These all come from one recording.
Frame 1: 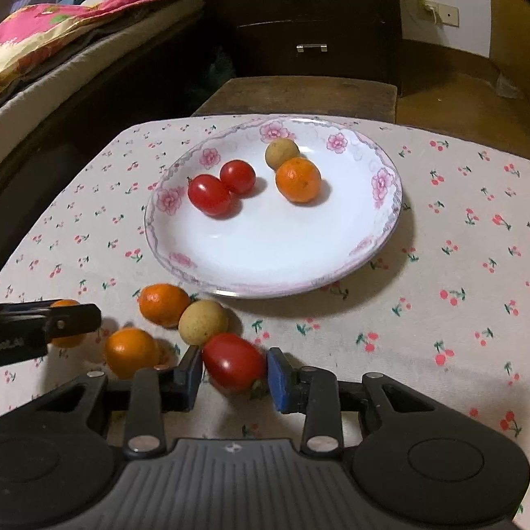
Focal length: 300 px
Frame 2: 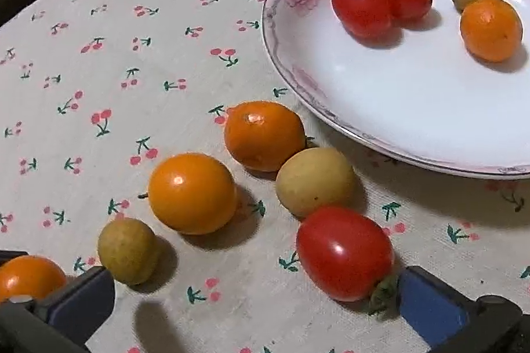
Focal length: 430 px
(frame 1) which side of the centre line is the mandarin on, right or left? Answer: Left.
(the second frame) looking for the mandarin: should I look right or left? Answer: Right.
